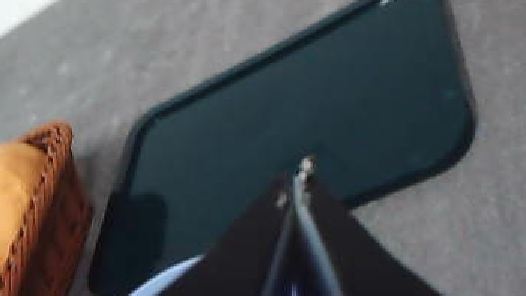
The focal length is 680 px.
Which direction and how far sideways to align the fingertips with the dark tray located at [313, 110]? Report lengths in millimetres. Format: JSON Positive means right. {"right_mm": 11}
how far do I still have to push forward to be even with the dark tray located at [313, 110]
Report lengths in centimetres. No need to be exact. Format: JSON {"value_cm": 27}
